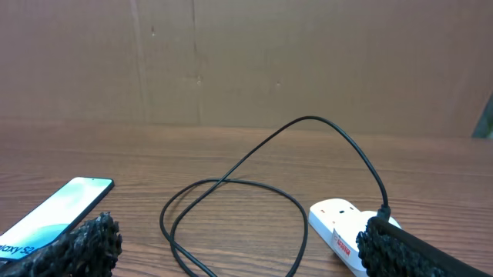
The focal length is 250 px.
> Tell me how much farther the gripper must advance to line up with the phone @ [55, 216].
0.191 m.
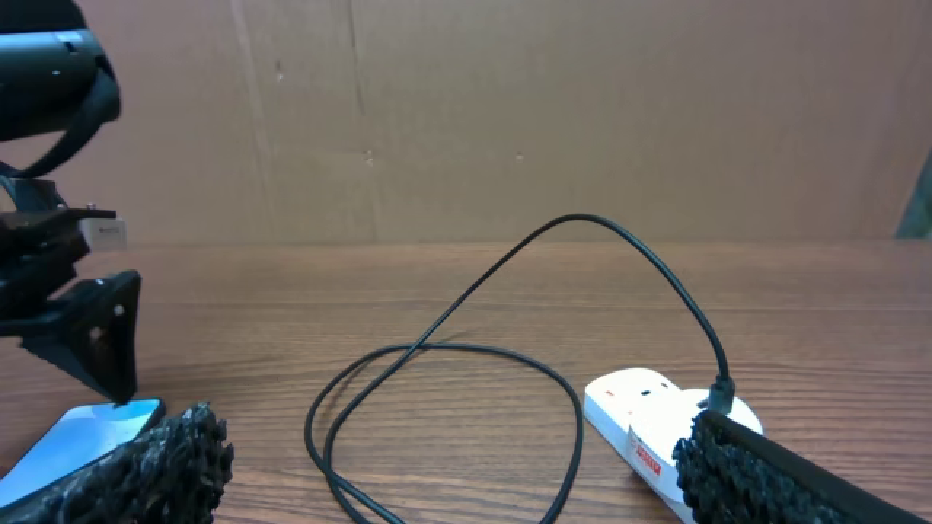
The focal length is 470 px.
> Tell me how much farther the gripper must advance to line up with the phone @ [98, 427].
0.190 m.
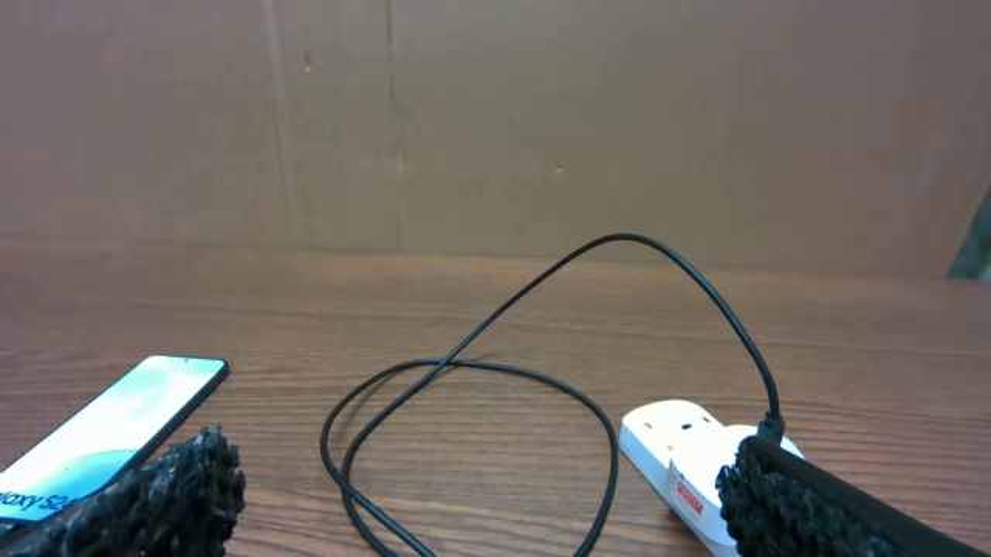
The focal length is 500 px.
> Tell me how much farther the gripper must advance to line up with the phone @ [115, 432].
0.194 m.
